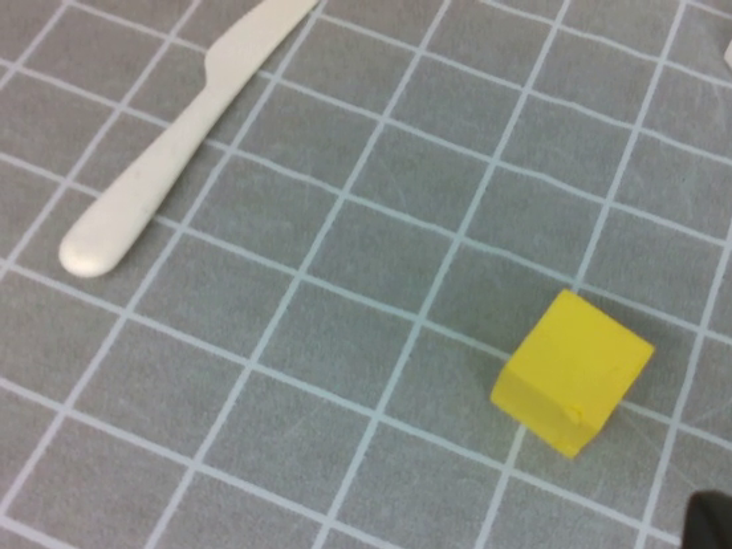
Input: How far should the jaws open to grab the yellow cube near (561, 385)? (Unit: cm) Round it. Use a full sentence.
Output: The yellow cube near (561, 385) is roughly 3 centimetres across.
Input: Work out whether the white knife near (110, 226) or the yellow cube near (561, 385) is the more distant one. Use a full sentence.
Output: Checking the white knife near (110, 226) against the yellow cube near (561, 385), the farther from the camera turns out to be the white knife.
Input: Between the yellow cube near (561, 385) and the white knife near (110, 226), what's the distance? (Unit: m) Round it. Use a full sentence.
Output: The vector from the yellow cube near (561, 385) to the white knife near (110, 226) has a length of 0.16 metres.
